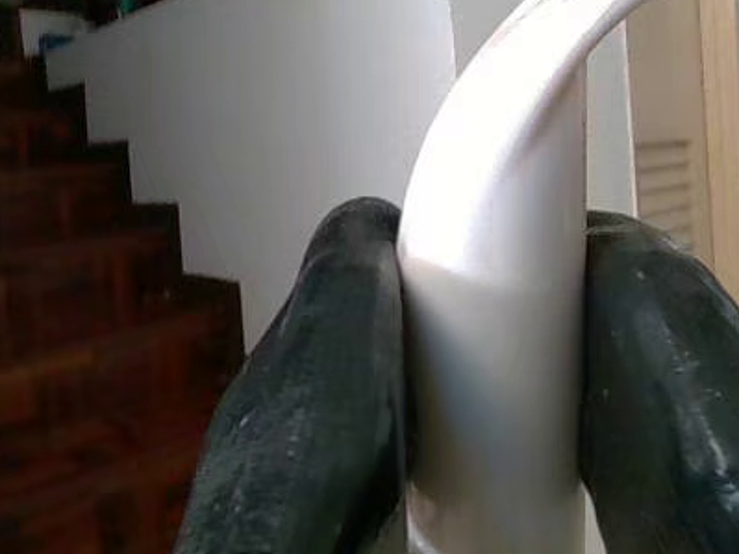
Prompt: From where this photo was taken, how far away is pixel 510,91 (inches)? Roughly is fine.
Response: 3 in

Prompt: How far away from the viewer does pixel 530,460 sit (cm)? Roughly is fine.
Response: 8 cm

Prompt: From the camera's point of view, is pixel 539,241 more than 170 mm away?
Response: no

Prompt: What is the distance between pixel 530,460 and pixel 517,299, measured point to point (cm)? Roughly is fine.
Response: 2 cm

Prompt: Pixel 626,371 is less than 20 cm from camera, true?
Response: yes

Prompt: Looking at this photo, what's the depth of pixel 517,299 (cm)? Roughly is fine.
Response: 7 cm

